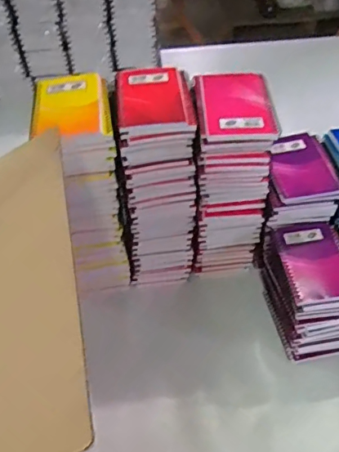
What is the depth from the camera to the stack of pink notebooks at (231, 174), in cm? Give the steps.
Edges: (235, 72), (235, 269)
Physical span parallel to the image plane ≈ 28.8 cm
Span in the image = 269 − 72 = 197 px
Focal length ≈ 480 px
Distance = focal length × physical span ÷ span in the image = 480 × 28.8 ÷ 197 = 70.2 cm
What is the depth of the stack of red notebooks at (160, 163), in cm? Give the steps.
Edges: (155, 67), (164, 282)
Physical span parallel to the image plane ≈ 31.5 cm
Span in the image = √((164 − 155)² + (282 − 67)²) = 215 px
Distance = focal length × physical span ÷ span in the image = 480 × 31.5 ÷ 215 = 70.3 cm
